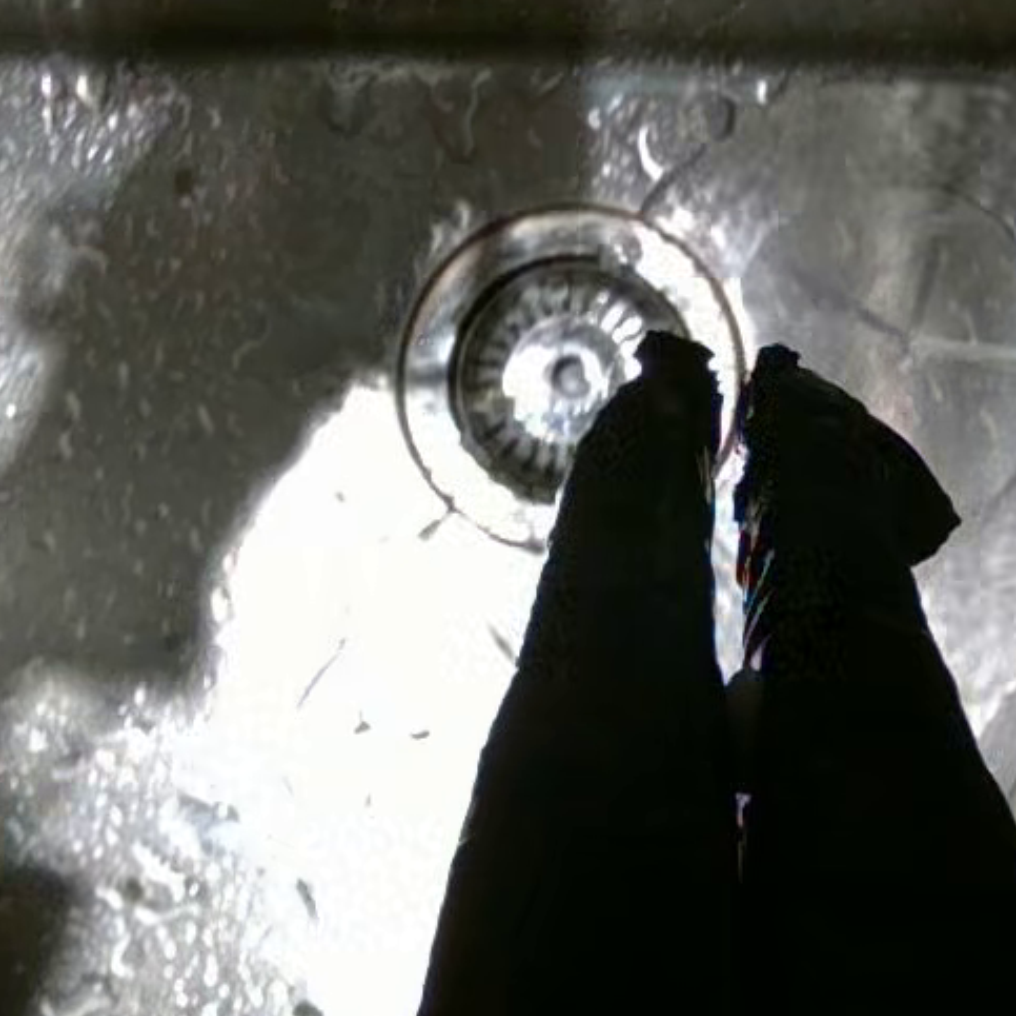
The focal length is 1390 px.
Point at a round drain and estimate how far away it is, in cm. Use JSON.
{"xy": [571, 278], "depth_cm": 44.1}
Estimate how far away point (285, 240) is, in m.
0.425
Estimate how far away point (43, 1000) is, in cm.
46.7
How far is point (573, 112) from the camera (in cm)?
43.0
